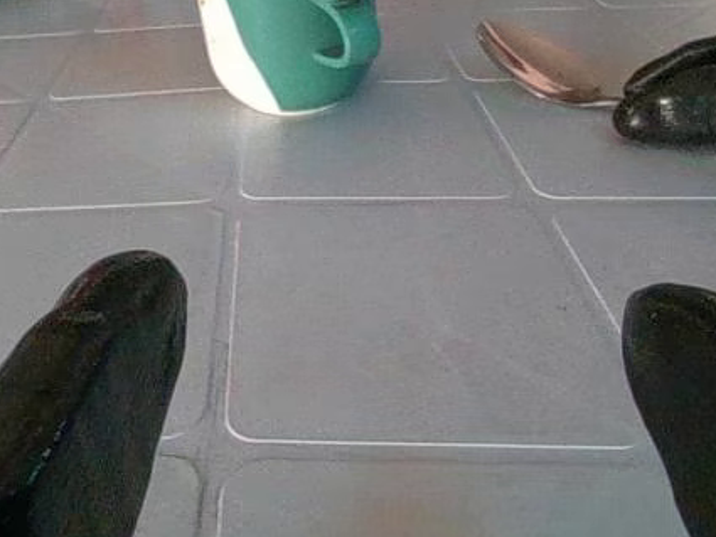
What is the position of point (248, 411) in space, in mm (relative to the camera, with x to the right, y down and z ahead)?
(-27, 35, 168)

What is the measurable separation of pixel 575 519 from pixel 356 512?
45 mm

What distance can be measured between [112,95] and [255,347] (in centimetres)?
21.3

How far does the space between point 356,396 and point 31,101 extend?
0.268 m

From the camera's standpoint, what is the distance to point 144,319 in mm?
85

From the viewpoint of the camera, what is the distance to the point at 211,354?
18.6 centimetres

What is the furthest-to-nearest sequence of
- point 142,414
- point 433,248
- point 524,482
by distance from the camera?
point 433,248, point 524,482, point 142,414

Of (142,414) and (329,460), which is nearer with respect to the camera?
(142,414)

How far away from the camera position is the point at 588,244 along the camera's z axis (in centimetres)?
22.0

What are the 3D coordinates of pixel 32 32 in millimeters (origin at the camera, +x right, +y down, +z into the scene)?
(-212, -153, 439)

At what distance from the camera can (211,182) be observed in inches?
10.44

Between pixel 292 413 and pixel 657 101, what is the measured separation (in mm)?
187

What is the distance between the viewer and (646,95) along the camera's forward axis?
0.262 meters

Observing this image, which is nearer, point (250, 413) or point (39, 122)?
point (250, 413)

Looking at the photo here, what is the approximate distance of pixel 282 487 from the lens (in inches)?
5.90

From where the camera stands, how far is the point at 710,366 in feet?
0.266

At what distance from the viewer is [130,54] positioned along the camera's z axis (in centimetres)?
38.9

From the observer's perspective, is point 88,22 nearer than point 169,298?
No

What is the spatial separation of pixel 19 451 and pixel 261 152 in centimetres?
23.1

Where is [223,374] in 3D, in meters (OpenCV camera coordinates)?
(-0.035, 0.028, 0.179)

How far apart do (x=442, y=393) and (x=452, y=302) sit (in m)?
0.036

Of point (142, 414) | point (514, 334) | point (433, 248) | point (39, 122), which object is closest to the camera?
point (142, 414)

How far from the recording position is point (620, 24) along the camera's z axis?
0.384 m
